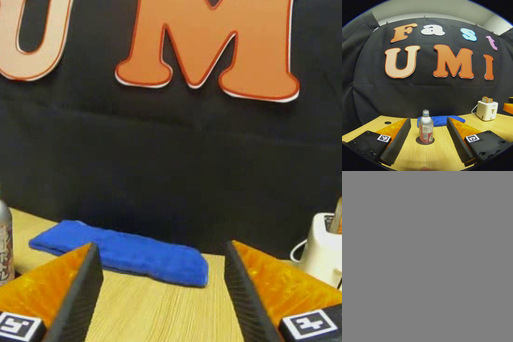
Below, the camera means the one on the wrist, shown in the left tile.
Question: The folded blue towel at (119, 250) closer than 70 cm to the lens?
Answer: Yes.

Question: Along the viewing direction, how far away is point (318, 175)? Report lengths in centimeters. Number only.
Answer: 53.1

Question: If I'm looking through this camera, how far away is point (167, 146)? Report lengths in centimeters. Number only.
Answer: 60.4

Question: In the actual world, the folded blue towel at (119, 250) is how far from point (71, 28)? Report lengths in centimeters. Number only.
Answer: 56.7

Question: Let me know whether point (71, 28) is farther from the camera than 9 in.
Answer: Yes.

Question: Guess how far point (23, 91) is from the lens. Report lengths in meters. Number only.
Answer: 0.653

